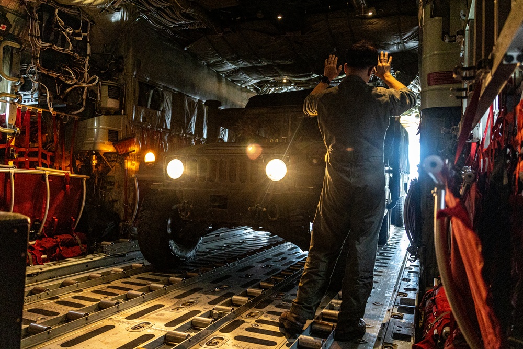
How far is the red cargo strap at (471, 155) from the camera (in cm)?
239.8
